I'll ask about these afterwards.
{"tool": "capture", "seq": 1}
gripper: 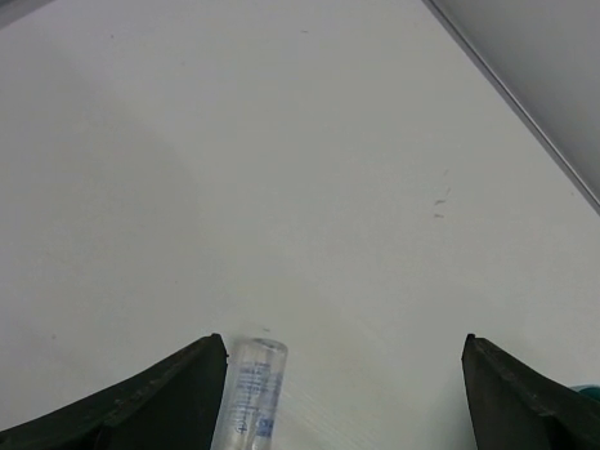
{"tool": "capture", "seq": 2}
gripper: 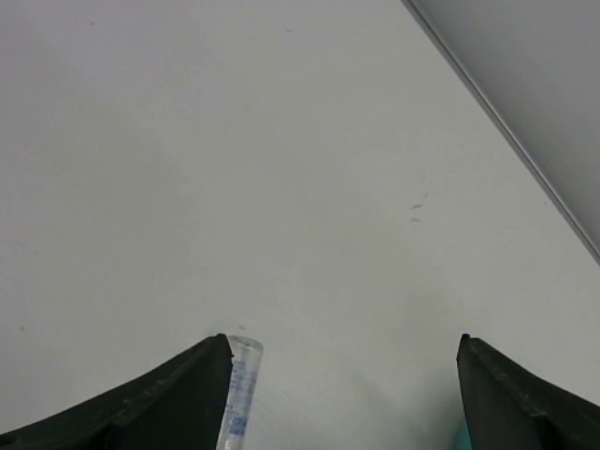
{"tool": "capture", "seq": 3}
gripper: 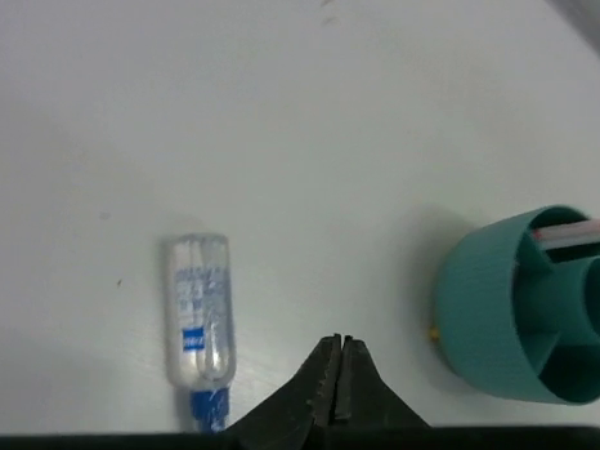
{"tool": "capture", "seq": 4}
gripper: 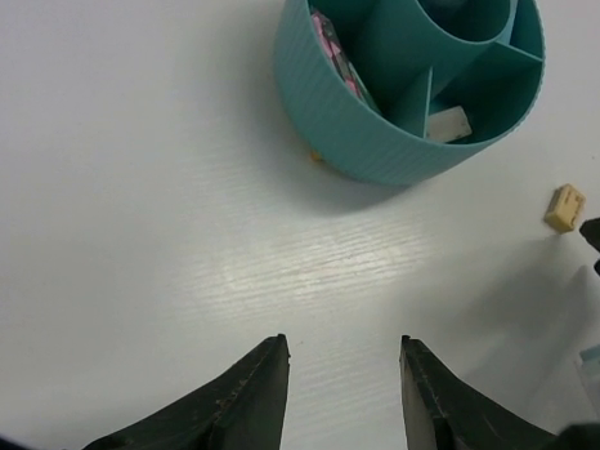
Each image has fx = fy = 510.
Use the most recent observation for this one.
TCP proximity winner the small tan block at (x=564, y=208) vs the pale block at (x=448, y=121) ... The pale block.
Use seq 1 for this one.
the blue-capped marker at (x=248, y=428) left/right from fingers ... Left by 77 mm.
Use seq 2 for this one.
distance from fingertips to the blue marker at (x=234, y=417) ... 254 mm.
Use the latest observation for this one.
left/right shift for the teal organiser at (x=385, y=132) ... Right by 18 mm.
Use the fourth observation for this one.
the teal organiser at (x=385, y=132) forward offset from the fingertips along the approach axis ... 144 mm.
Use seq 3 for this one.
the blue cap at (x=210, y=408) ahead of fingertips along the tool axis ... 50 mm.
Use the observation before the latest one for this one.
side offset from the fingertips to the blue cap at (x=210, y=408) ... Left by 81 mm.
